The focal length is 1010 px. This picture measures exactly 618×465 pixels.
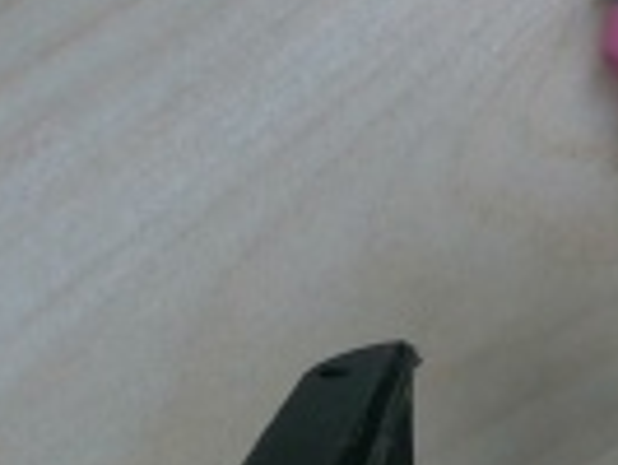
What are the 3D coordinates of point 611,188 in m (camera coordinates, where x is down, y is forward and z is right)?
(-0.006, 0.131, 0.040)

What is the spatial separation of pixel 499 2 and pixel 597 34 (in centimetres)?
1.3

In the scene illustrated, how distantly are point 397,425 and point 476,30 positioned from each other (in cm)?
6.2

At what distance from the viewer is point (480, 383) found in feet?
0.434

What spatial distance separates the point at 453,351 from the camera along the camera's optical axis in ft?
0.436

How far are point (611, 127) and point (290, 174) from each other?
0.139 feet

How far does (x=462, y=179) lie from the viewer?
133 millimetres

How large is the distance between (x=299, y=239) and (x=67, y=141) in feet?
0.101

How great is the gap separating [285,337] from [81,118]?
3.7 cm

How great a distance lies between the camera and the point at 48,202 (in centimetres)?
14.0

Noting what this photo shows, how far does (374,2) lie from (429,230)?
3.0 cm

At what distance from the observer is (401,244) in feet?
0.440

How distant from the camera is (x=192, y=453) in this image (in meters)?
0.137

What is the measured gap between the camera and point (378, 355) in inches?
3.76

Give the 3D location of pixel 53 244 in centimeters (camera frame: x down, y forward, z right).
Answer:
(0.2, 13.9, -3.1)

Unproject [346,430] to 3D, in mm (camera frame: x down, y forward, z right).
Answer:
(16, 82, 3)

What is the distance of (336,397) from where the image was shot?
88 millimetres

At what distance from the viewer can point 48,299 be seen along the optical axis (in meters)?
0.139
